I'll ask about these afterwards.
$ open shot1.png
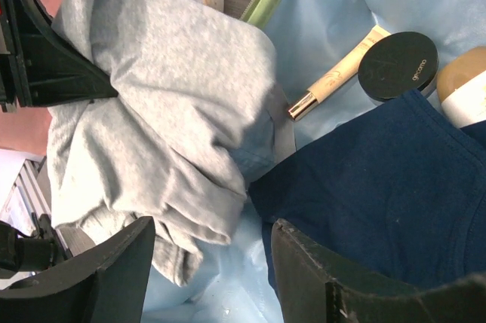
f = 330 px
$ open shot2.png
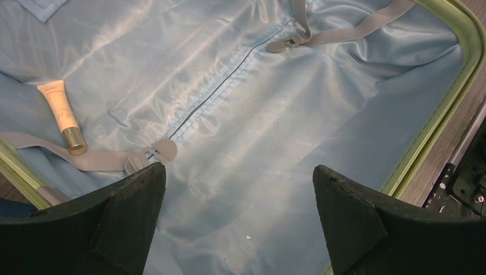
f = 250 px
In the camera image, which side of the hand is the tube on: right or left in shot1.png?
Right
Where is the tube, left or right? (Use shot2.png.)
Left
